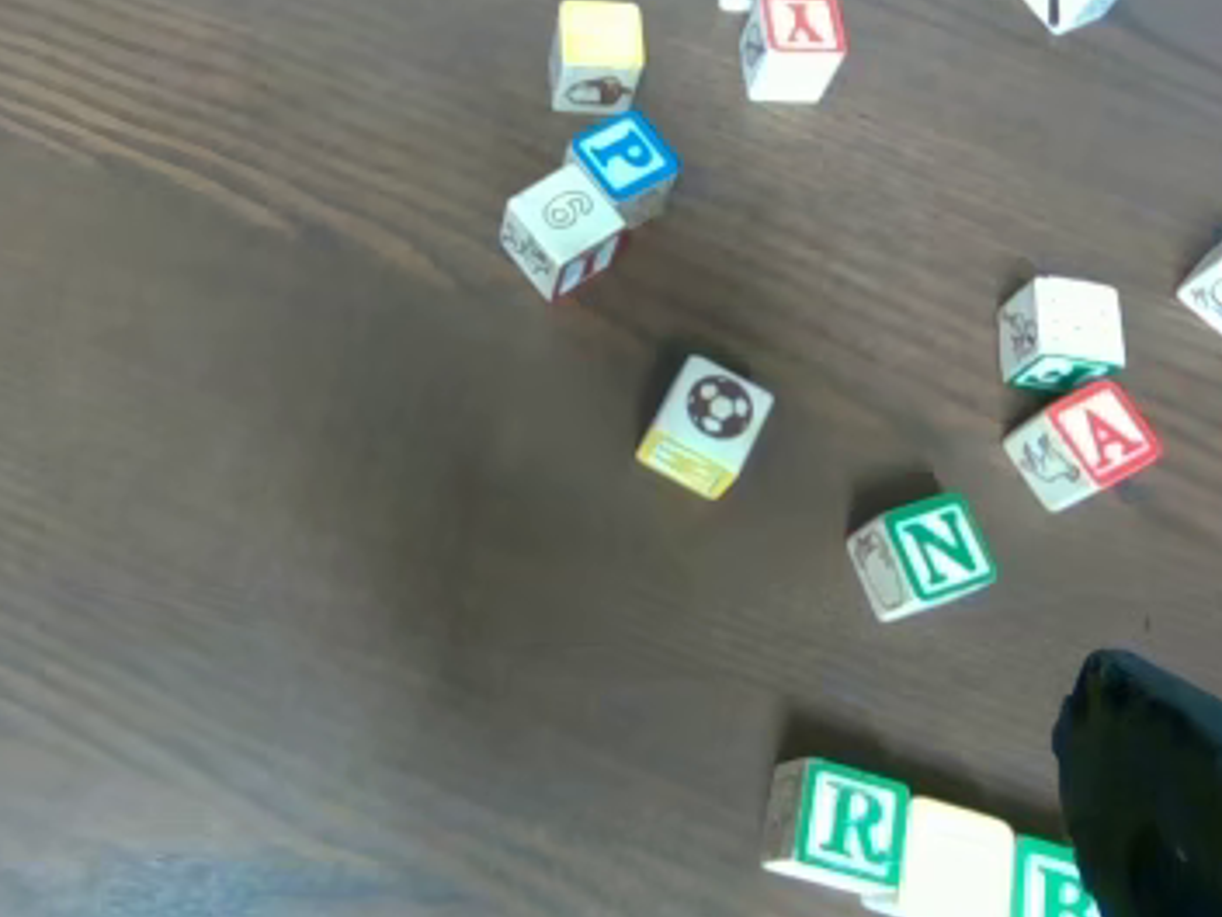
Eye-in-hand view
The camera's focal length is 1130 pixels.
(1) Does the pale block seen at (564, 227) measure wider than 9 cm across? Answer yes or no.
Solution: no
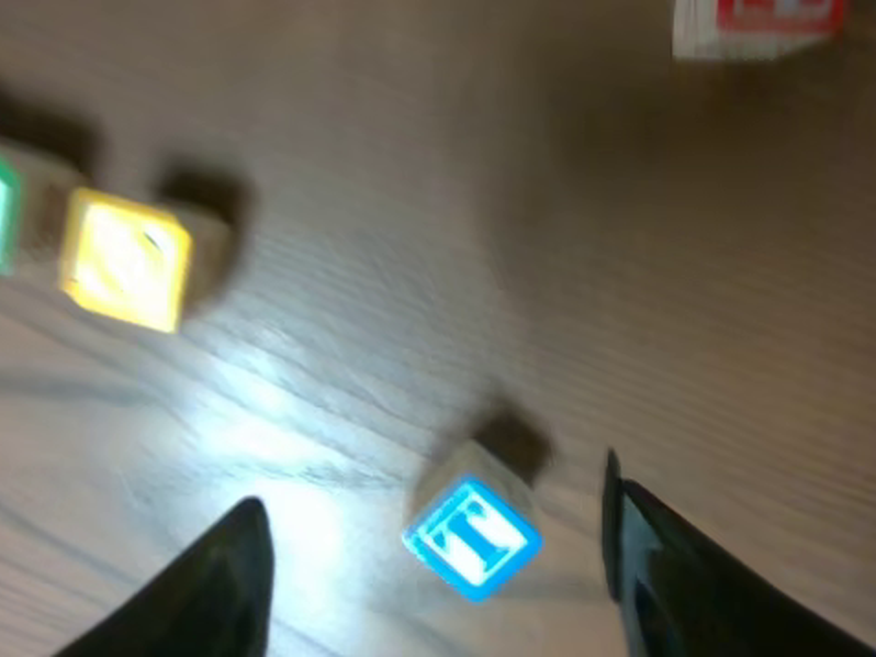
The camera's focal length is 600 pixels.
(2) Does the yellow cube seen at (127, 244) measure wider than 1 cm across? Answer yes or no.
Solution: yes
